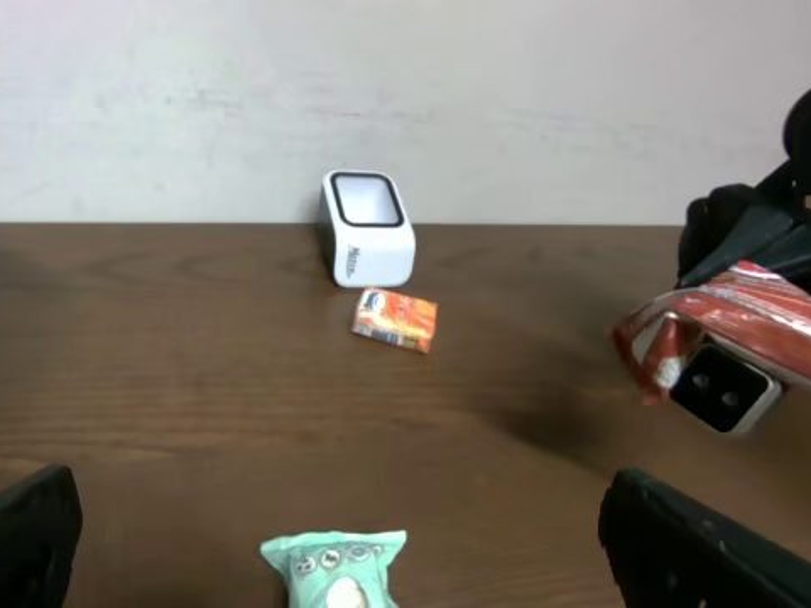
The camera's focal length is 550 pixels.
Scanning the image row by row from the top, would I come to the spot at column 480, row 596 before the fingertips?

No.

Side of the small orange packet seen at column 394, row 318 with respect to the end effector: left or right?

Relative to the gripper, the small orange packet seen at column 394, row 318 is on the right.

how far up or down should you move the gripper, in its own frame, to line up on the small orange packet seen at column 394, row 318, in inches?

For the arm to point straight at the small orange packet seen at column 394, row 318, its up/down shift in gripper coordinates is 6.6 in down.

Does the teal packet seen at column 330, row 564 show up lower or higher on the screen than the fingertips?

The teal packet seen at column 330, row 564 is lower in the 2D image.

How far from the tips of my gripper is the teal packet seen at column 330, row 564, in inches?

The teal packet seen at column 330, row 564 is located 9.3 in from the end effector's fingertips.

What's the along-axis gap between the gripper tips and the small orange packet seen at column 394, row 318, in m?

In the pointing direction, the distance still to close between the jaws and the small orange packet seen at column 394, row 318 is 0.388 m.

